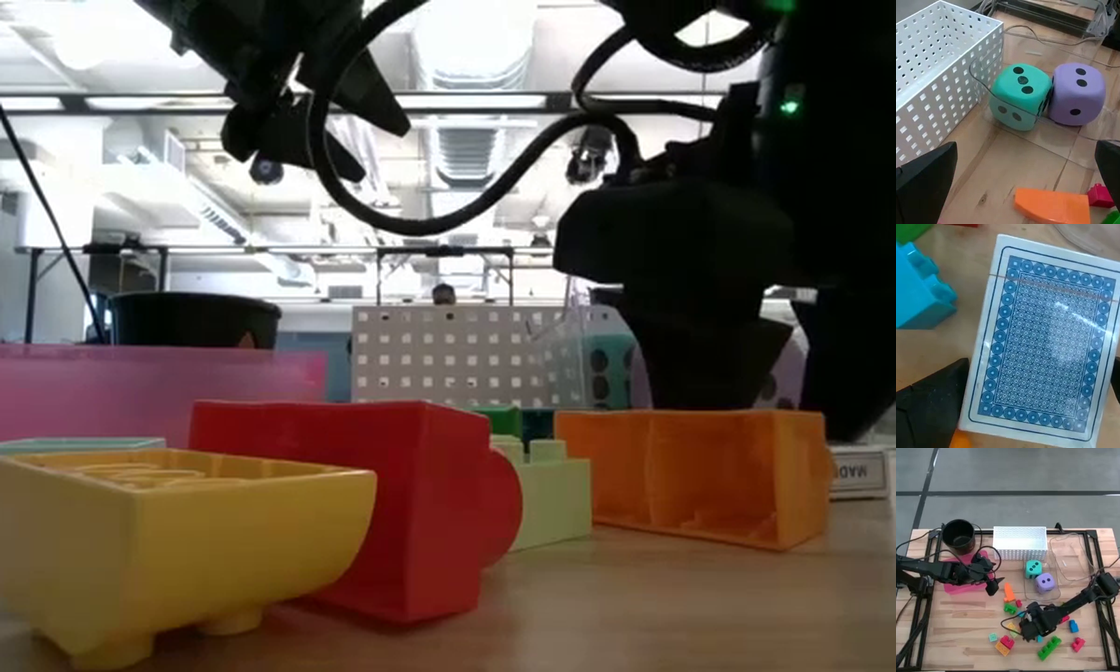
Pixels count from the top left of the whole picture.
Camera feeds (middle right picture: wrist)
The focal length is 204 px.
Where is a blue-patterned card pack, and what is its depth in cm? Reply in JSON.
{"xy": [1048, 342], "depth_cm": 9.0}
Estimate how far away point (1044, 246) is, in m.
0.088
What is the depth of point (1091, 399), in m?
0.092
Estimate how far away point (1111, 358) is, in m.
0.093
